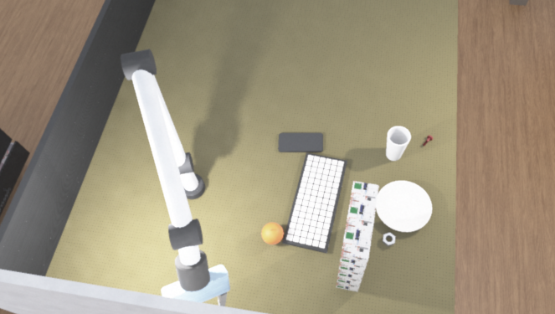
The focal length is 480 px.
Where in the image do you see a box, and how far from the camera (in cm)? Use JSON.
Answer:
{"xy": [357, 235], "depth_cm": 106.7}

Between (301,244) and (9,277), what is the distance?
761 millimetres

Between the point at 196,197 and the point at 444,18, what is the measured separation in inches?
43.09

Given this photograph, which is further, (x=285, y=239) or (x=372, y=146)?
(x=372, y=146)

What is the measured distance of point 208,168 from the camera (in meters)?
1.52

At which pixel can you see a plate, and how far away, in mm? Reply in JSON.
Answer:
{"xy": [403, 206], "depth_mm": 1413}

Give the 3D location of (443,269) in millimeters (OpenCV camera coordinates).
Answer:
(457, 310, 1321)

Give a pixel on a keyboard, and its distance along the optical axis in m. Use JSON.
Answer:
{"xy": [316, 203], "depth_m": 1.424}

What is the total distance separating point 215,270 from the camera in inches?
45.56

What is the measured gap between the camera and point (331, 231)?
138.2 cm

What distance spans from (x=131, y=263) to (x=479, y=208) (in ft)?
5.55

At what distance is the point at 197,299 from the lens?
3.706ft

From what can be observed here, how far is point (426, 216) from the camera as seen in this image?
4.522 ft

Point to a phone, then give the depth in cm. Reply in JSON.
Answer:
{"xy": [300, 142], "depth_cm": 153.6}

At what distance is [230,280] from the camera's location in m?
1.35

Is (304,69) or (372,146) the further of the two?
(304,69)

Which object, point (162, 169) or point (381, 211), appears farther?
point (381, 211)

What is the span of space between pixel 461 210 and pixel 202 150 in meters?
1.41

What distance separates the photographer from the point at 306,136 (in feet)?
5.07

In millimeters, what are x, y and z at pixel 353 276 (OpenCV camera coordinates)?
(188, 296, 1186)

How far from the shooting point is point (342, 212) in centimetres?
142.2
